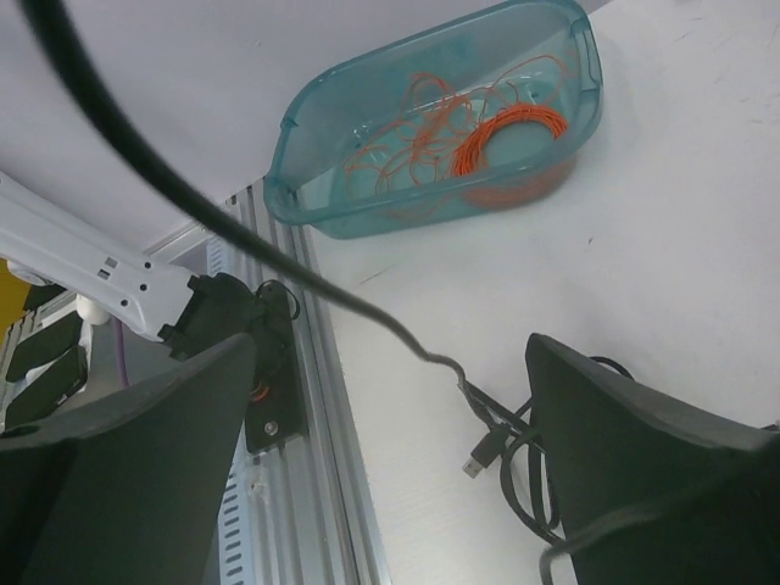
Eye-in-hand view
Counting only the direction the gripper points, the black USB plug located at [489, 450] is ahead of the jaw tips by 2.6 in.
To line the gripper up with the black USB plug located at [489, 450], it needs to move 3.1 in to the right.
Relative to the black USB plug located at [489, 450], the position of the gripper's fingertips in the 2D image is higher.
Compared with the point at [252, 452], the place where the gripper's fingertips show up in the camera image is higher.
